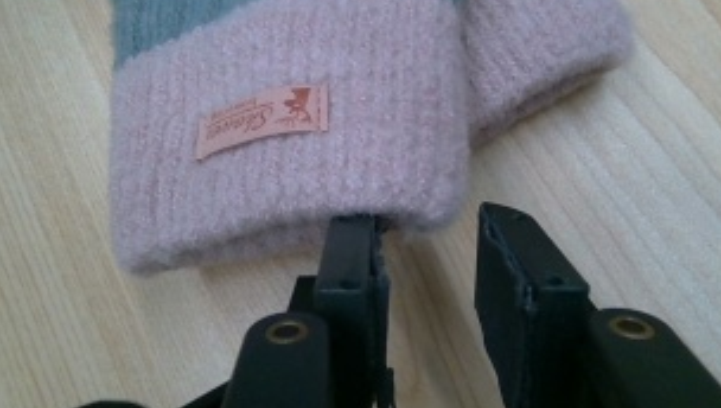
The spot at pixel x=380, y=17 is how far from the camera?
0.113 m.
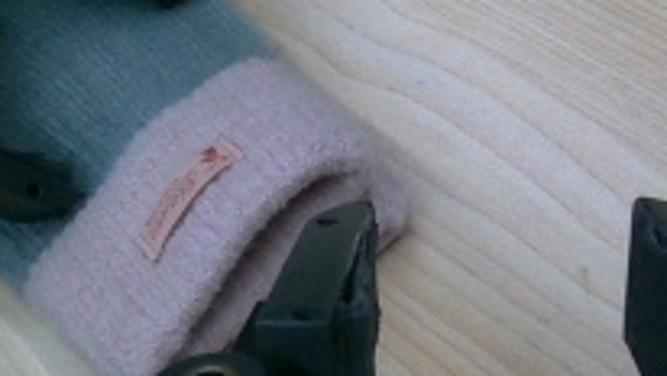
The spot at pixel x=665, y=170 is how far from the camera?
0.182 m.
